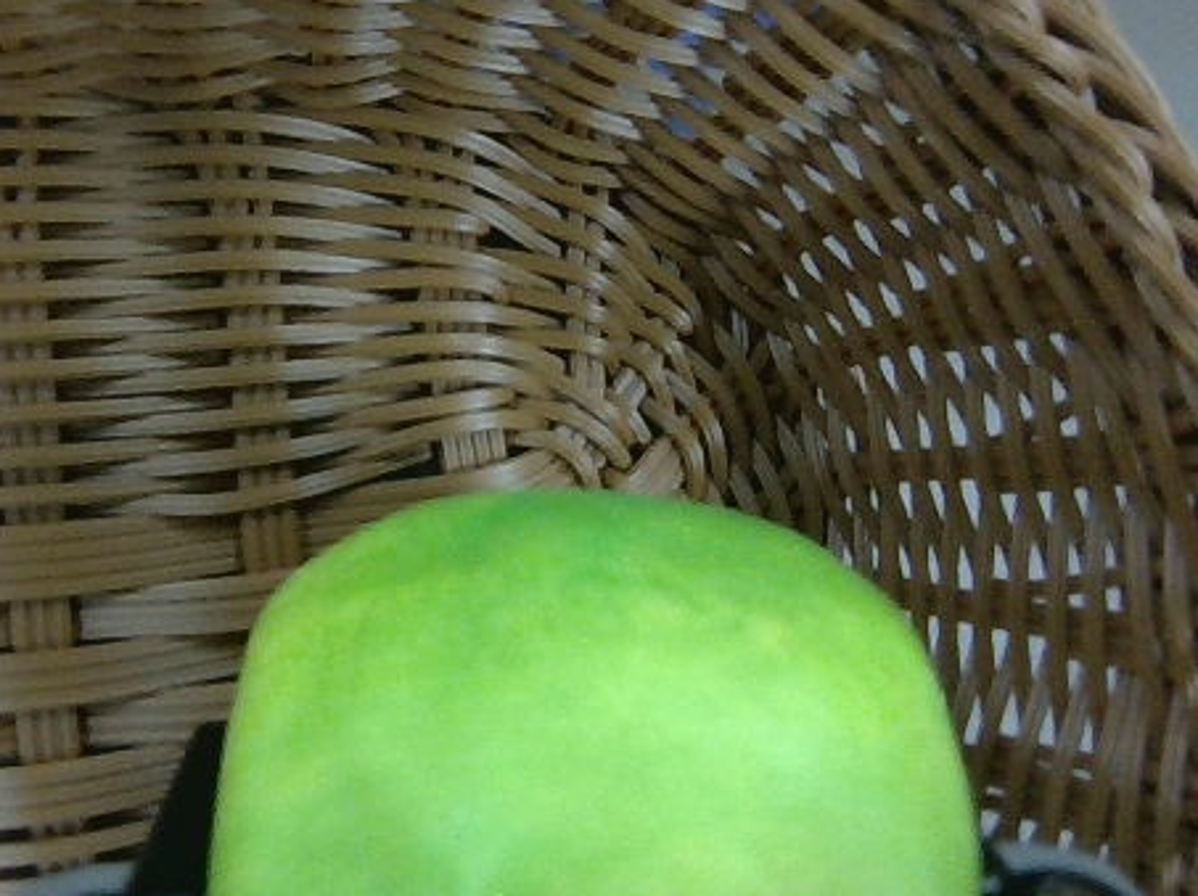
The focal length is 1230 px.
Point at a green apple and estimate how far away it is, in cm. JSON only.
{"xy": [540, 722], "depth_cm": 11.0}
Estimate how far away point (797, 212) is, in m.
0.19
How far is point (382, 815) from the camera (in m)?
0.11
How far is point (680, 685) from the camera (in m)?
0.11
